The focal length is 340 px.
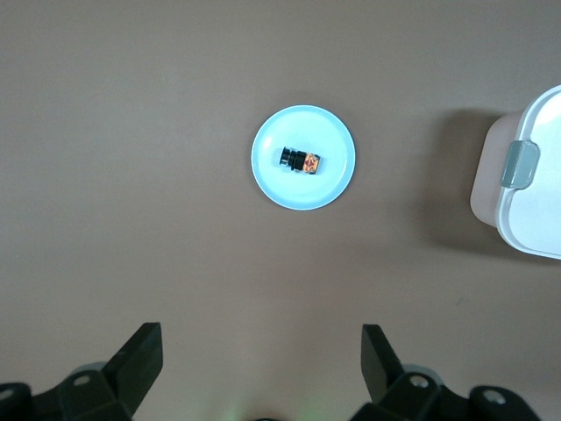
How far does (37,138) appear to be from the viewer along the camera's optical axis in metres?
0.638

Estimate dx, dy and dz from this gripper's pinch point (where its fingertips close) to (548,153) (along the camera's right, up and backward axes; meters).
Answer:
(0.371, 0.146, -0.294)

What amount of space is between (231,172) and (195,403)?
49.5 cm

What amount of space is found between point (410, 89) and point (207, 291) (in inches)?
21.17

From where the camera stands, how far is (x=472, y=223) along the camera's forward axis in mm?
633

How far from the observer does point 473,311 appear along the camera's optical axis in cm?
66.1

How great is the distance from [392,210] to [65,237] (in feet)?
2.096

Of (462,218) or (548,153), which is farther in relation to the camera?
(462,218)

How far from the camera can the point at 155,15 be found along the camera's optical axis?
596mm

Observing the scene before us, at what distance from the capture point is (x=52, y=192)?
654mm

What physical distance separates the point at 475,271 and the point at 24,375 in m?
0.953

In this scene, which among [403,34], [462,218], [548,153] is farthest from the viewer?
[462,218]

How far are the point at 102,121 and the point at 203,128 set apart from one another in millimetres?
192

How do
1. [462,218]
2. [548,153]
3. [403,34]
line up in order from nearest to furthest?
[548,153]
[403,34]
[462,218]

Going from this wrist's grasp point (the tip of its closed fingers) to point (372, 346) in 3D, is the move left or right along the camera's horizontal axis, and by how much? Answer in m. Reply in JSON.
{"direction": "right", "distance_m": 0.045}

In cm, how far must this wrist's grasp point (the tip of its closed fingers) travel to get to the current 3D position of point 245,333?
55.6

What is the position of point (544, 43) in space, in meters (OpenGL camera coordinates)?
(0.448, 0.292, -0.578)

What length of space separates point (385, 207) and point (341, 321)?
24.1 centimetres

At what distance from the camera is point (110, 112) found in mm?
626

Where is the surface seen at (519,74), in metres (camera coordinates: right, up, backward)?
(0.412, 0.245, -0.588)

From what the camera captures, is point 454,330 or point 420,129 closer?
point 420,129

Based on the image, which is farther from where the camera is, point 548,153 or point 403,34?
point 403,34

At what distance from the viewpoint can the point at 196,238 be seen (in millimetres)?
658

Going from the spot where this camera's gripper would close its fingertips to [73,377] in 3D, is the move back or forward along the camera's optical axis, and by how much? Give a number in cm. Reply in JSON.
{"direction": "back", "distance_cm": 6.1}

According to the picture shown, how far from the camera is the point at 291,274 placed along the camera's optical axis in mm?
663

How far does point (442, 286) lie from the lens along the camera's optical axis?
65.5 cm

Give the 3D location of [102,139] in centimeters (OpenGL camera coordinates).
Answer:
(-33.9, 14.1, -63.4)
